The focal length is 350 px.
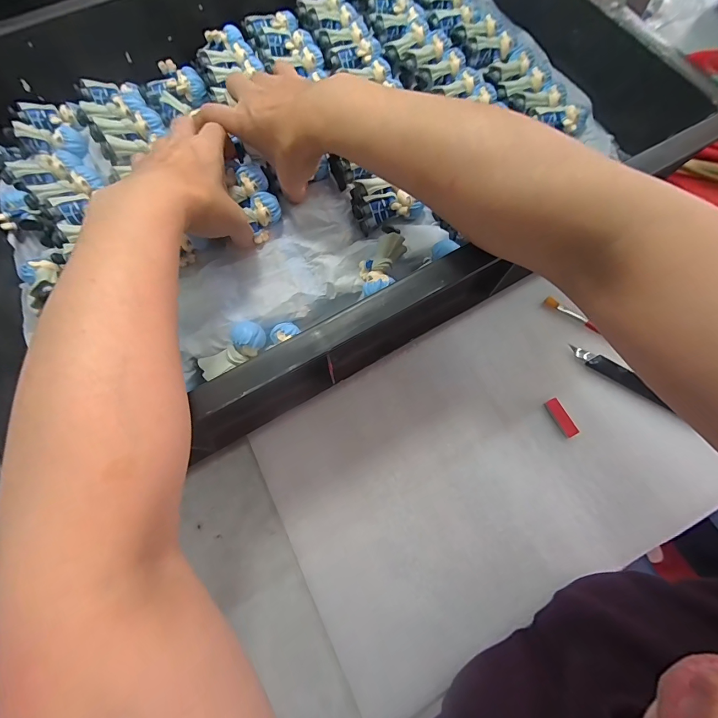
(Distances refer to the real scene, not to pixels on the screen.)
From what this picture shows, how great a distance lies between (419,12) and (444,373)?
0.403 metres

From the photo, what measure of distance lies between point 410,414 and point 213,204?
0.237 m

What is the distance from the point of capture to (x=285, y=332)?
291 millimetres

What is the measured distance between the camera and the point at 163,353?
0.589 ft

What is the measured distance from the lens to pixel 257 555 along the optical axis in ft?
0.981

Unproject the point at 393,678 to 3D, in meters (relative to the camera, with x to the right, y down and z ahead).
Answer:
(0.026, 0.244, 0.270)

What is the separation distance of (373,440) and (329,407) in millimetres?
51

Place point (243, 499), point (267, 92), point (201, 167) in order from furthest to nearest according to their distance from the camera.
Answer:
point (243, 499), point (267, 92), point (201, 167)

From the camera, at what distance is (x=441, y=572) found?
0.295m

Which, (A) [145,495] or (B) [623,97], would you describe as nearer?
(A) [145,495]

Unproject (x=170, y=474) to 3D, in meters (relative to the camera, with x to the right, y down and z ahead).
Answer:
(-0.088, 0.054, 0.165)

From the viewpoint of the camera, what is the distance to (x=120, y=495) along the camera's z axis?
0.446 ft

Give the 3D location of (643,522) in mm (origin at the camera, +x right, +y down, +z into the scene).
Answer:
(241, 139, 299)

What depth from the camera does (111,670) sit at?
4.36 inches

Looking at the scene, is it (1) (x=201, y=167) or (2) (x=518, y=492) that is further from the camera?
(2) (x=518, y=492)

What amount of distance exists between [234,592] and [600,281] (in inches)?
13.53

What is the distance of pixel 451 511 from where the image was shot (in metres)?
0.312

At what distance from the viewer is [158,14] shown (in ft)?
1.171

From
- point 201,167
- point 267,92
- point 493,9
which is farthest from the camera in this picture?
point 493,9

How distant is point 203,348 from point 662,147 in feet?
1.308

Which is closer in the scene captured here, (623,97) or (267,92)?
(267,92)

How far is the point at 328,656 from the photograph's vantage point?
10.73 inches

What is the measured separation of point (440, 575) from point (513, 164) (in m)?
0.302
